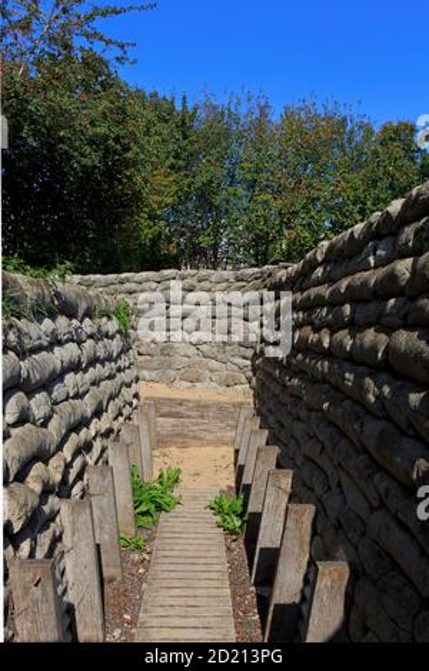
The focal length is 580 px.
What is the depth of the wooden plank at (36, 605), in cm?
234.4
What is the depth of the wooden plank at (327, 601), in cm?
249.8
